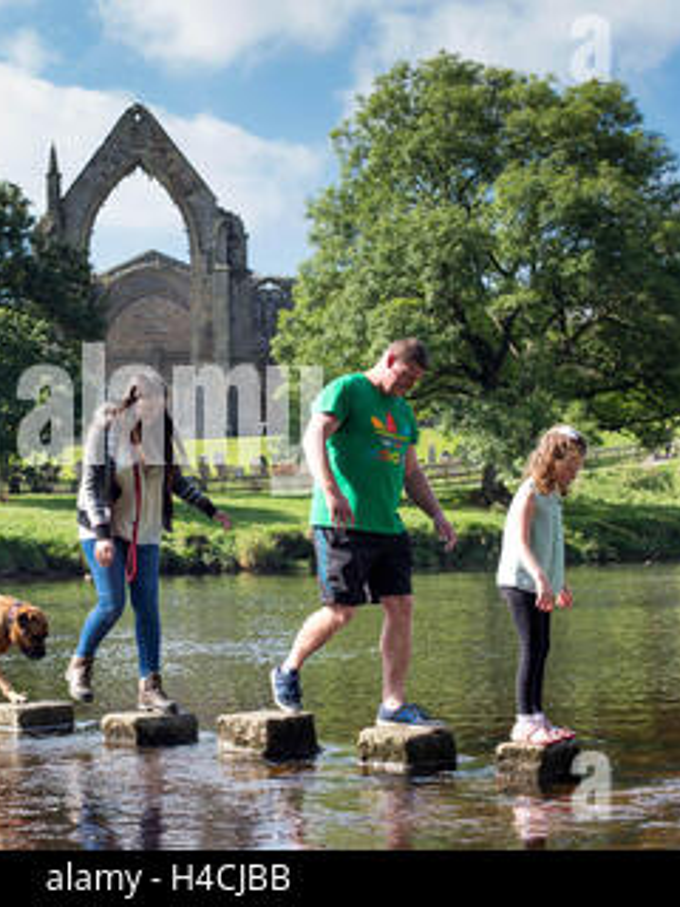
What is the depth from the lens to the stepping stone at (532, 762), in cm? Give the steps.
Edge pixels: (494, 754), (580, 752)
Real span parallel to the image plane ≈ 38.9 cm
Span in pixels = √((580 - 494)² + (754 - 752)²) = 86 px
Focal length ≈ 1580 px
Distance = focal length × real span / span in pixels = 1580 × 38.9 / 86 = 714.7 cm
